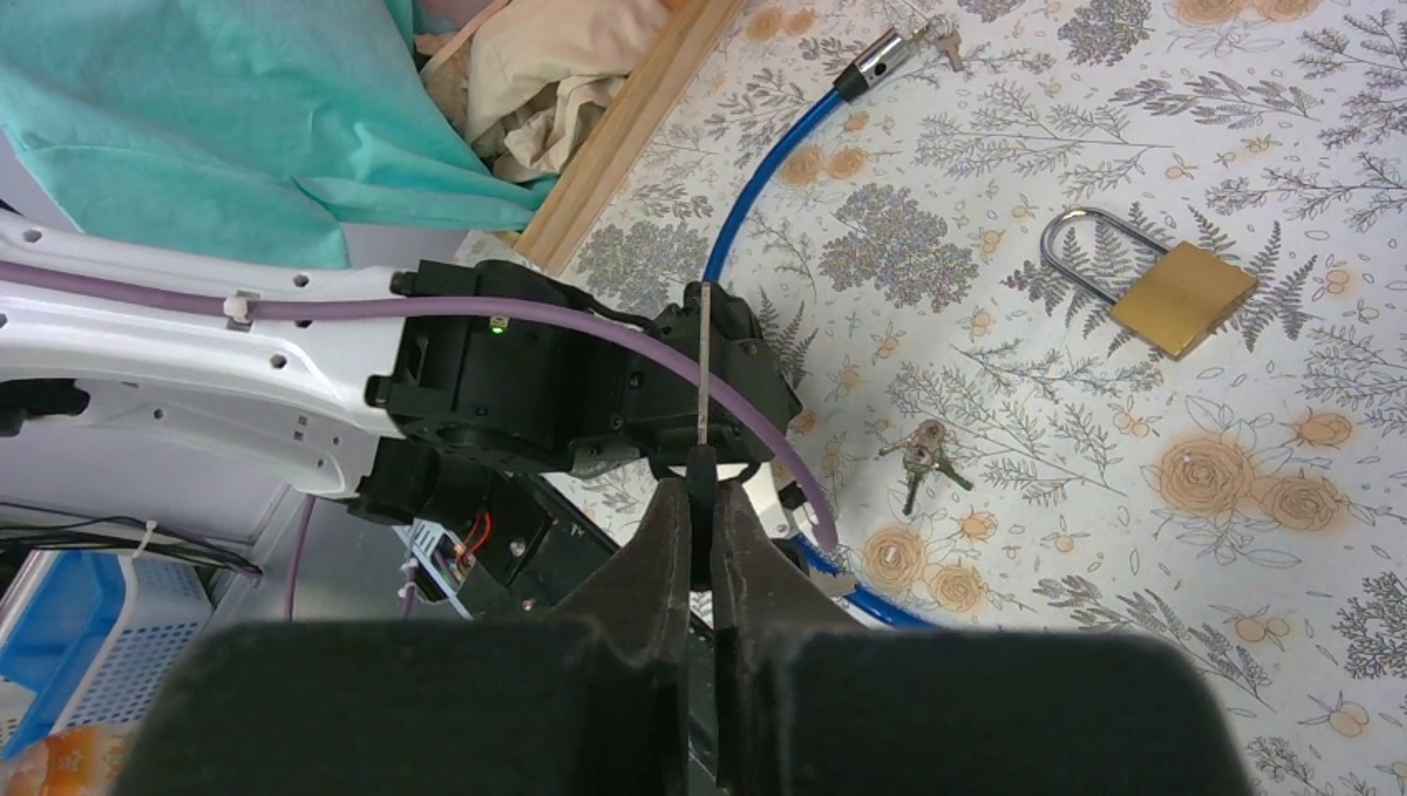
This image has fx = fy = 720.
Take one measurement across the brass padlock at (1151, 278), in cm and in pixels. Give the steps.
Actual size ≈ 11.7 cm
Opposite edges: (1057, 219), (1220, 321)
Apparent size = √((1220 - 1057)² + (321 - 219)²) = 192 px
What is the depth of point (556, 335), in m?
0.305
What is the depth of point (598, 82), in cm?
66.7
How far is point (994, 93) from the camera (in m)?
0.514
